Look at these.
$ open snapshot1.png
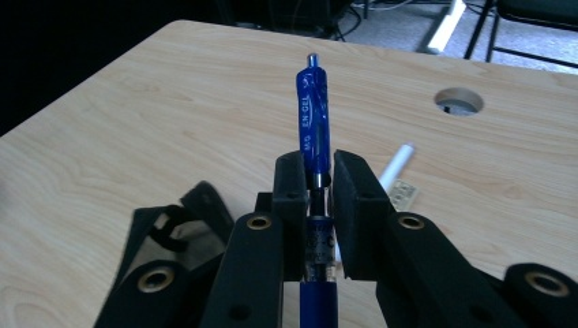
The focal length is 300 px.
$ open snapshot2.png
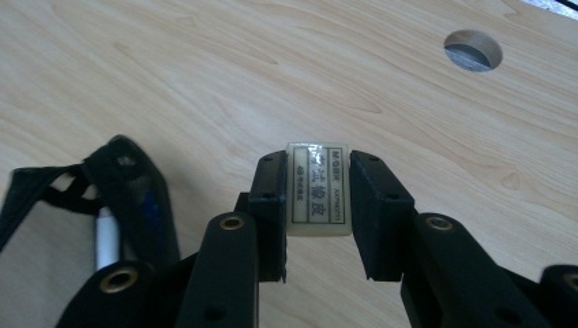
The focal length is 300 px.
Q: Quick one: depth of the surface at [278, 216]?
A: 7.8cm
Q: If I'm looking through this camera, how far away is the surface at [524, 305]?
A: 4.8cm
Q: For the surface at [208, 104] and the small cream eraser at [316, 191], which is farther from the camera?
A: the surface at [208, 104]
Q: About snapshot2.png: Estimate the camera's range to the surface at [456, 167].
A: 21.7cm
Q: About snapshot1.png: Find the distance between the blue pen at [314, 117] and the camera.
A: 11.0cm
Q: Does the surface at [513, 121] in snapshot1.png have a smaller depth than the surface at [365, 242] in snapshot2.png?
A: no
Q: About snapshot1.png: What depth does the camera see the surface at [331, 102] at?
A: 36.5cm
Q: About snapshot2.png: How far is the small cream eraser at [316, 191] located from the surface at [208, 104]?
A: 16.9cm
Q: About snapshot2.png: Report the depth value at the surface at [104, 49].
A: 27.0cm
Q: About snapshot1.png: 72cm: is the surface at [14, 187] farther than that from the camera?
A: no
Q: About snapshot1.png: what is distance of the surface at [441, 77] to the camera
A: 36.2cm
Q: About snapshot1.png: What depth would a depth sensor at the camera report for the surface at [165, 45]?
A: 53.7cm
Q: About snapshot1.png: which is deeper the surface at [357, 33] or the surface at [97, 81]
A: the surface at [357, 33]
